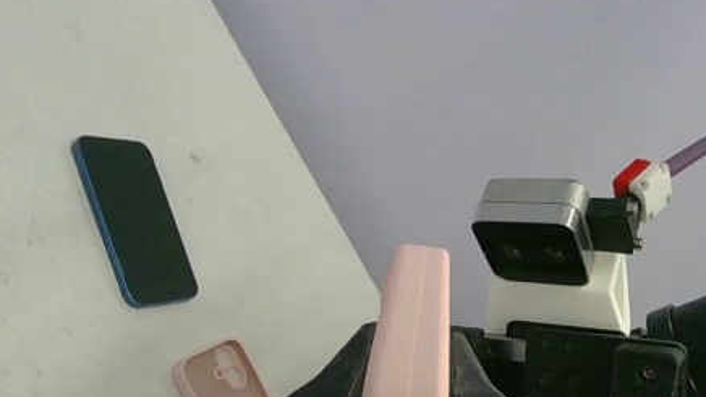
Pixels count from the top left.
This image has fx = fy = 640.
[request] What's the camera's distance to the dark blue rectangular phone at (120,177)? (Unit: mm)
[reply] 518 mm.
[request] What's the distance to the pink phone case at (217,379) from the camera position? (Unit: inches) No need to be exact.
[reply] 21 in.
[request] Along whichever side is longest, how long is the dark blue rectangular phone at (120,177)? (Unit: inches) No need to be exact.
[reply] 6 in.
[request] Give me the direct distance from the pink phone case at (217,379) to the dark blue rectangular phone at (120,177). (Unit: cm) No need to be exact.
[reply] 18 cm.
